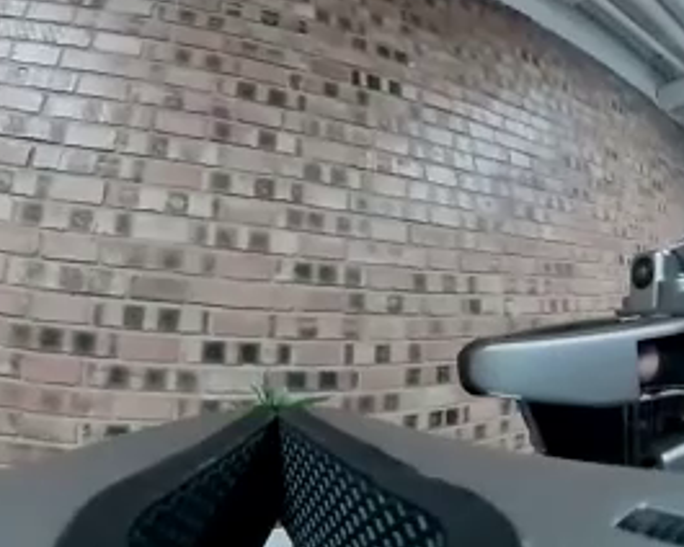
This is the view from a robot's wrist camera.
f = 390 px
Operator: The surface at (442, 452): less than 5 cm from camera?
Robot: no
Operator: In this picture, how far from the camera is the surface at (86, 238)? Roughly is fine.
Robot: 66 cm
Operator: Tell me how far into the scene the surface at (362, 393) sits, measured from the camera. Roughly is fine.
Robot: 93 cm
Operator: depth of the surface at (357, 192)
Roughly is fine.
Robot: 95 cm
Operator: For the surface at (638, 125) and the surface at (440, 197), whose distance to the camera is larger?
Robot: the surface at (638, 125)
